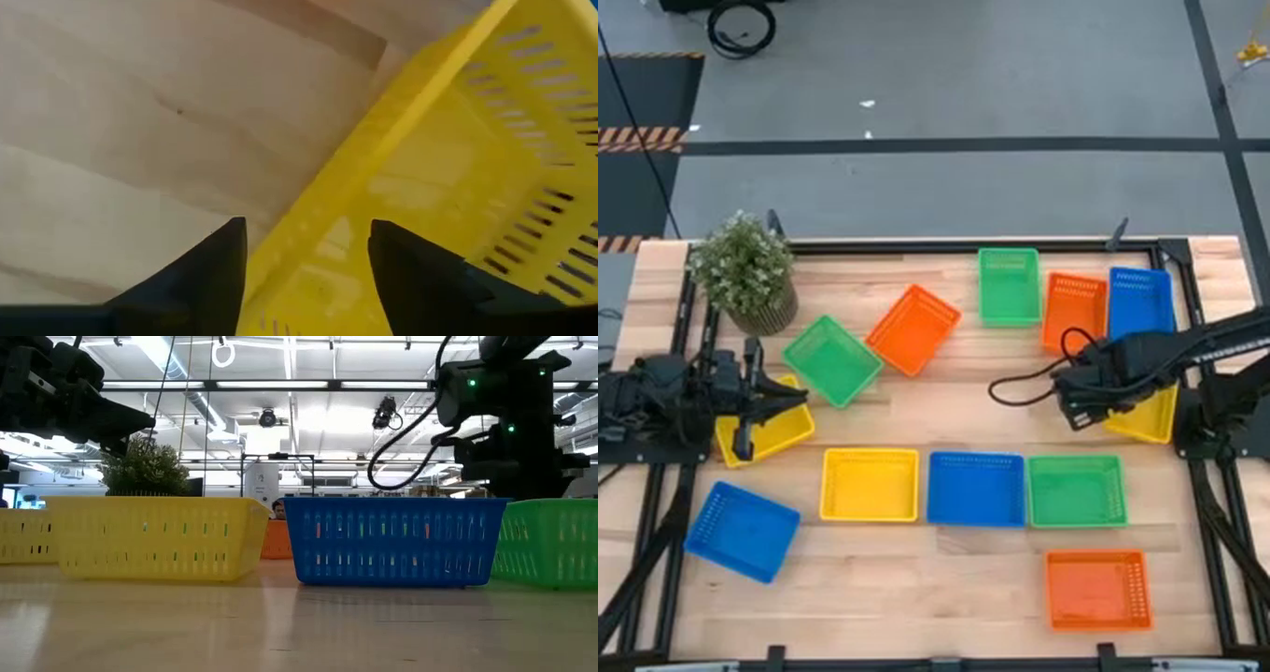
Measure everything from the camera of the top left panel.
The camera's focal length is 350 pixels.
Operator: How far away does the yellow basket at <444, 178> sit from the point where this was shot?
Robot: about 0.164 m
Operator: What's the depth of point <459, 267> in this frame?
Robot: about 0.074 m
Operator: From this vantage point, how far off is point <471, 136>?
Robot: about 0.163 m
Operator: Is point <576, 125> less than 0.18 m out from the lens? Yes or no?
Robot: yes
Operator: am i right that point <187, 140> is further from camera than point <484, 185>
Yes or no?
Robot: no
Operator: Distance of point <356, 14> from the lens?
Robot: about 0.145 m
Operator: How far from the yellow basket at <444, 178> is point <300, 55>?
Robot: about 0.086 m
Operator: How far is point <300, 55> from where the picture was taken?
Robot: about 0.143 m
